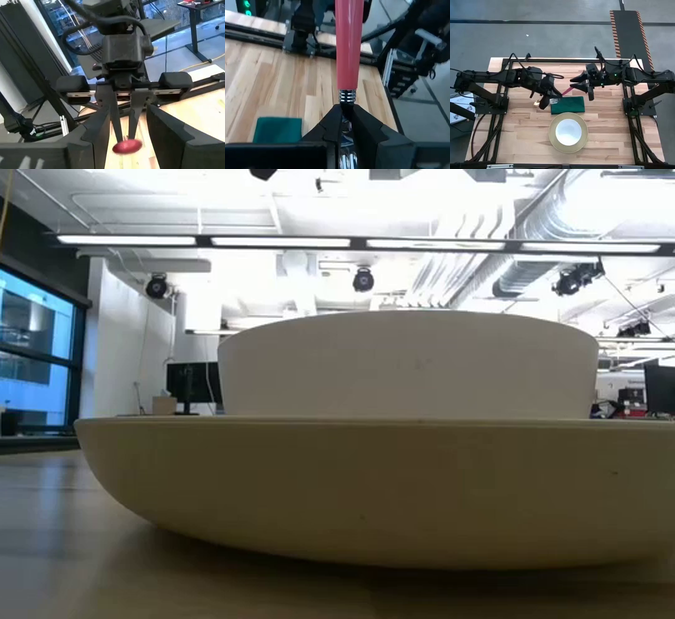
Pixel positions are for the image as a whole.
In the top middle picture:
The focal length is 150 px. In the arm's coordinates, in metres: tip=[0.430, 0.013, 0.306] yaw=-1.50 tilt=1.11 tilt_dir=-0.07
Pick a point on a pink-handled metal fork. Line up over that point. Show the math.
Pink-handled metal fork: pixel (349, 41)
Where the gripper would land: (348, 112)
Error right in the image ≈ -0.015 m
Error up in the image ≈ 0.014 m
Image right, in the arm's axes = (cos(yaw), sin(yaw)) = (cos(-1.50), sin(-1.50)) = (0.071, -0.997)
Image up, in the arm's axes = (-sin(yaw), cos(yaw)) = (0.997, 0.071)
Move = error right * image right + error up * image up = -0.015 * (0.071, -0.997) + 0.014 * (0.997, 0.071) = (0.013, 0.016) m
Goal = tip + move = (0.430, 0.013) + (0.013, 0.016) = (0.443, 0.029) m
Distance to move = sqrt(0.013^2 + 0.016^2) = 0.021 m
Lined up to begin with (within 0.02 m)? 0.021 >= 0.02, so no
